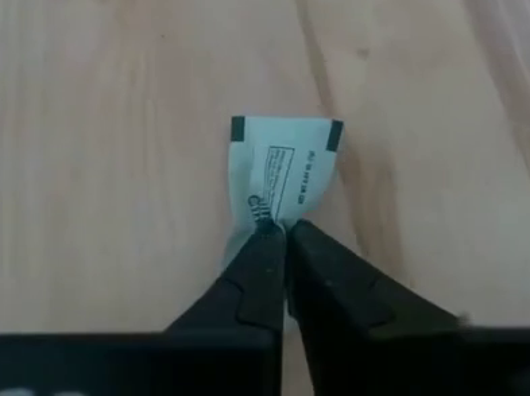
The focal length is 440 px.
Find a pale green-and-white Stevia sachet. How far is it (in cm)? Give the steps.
Pixel: (285, 163)
Edges: (230, 188), (324, 191)
Span in the image = sqrt((324 - 230)^2 + (191 - 188)^2) = 94 px
Real span: about 2.3 cm
Distance from the camera = focal length * real span / span in the image = 440 * 2.3 / 94 = 10.8 cm
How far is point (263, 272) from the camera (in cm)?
7.6
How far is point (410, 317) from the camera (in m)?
0.061
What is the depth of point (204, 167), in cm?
11.6
